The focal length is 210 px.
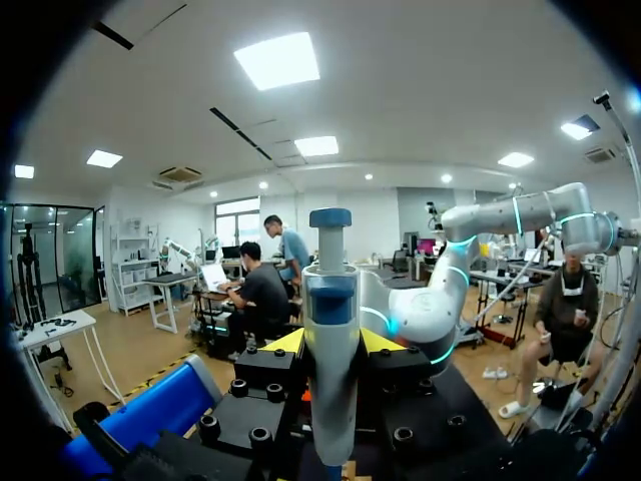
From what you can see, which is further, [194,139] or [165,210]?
[165,210]

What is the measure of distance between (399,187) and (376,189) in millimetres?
636

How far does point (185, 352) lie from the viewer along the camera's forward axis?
1.813 metres

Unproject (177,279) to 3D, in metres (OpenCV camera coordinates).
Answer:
(-2.240, 0.413, 2.507)

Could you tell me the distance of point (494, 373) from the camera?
1.192m

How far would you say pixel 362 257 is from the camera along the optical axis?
5336mm

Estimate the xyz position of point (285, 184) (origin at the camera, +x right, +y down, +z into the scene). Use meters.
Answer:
(-1.053, -1.543, 4.738)

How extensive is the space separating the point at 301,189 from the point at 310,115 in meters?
3.265

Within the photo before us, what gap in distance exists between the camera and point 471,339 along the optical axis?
1.793m

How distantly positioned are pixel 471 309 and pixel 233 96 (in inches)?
169.93

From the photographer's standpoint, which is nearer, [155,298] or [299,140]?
[299,140]

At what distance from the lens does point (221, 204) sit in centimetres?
561.0

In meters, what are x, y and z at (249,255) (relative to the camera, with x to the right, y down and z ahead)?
(-0.685, 0.035, 1.710)

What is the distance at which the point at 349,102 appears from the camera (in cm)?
188.0

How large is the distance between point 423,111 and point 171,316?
4157 millimetres

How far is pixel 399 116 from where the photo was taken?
2.127 m

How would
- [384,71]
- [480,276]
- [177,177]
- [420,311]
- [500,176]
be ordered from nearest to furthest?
1. [420,311]
2. [384,71]
3. [480,276]
4. [177,177]
5. [500,176]

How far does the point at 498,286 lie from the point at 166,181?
607.4cm

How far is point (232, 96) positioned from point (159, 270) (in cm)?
397.9

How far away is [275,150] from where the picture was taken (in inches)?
119.51

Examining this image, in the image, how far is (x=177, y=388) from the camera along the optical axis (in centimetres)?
16.5

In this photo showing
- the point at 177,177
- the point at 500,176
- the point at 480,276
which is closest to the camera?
the point at 480,276

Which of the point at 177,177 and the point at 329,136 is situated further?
the point at 177,177
